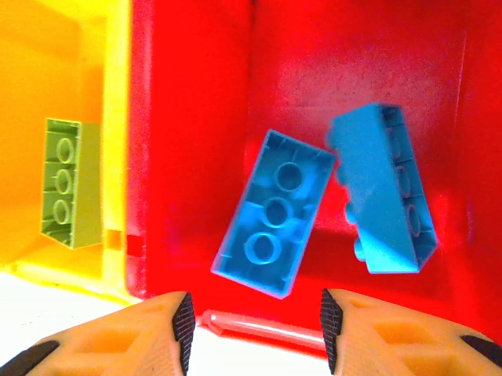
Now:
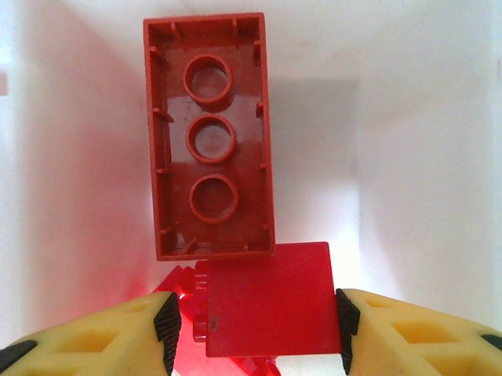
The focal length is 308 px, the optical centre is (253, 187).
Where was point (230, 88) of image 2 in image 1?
moved
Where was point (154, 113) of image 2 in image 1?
moved
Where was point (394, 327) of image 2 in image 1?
on the gripper
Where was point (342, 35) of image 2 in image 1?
out of view
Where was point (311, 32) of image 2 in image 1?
out of view
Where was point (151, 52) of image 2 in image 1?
moved
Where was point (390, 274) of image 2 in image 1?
out of view
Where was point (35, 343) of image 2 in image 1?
on the gripper
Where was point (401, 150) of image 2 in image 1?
out of view
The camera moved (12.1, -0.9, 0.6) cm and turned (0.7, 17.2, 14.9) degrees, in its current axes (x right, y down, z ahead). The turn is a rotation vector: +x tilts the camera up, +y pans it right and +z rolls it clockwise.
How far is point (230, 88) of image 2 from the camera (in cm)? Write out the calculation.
Same point in image 1: it moved, so can't triangulate
Depth by eye ≈ 8.7 cm
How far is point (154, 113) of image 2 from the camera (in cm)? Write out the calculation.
Same point in image 1: it moved, so can't triangulate
Depth by eye ≈ 8.7 cm
